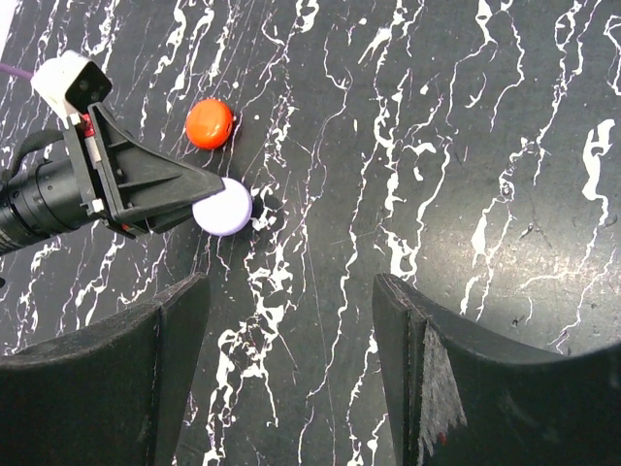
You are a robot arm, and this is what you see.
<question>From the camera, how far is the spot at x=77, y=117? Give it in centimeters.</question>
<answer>about 29.7 centimeters</answer>
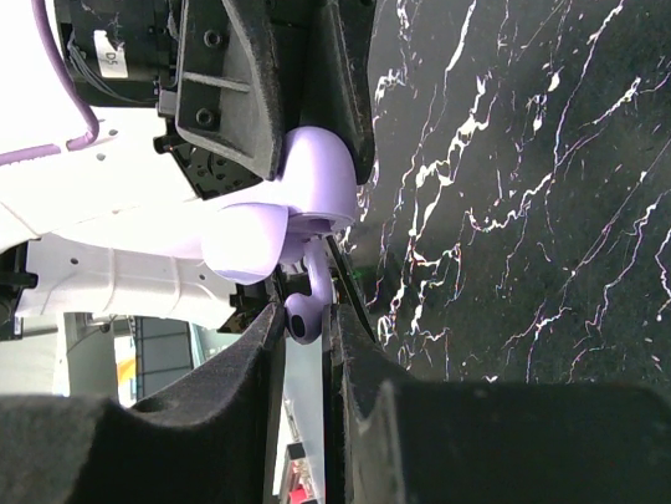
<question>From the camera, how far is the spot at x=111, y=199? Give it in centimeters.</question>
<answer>about 33.3 centimeters</answer>
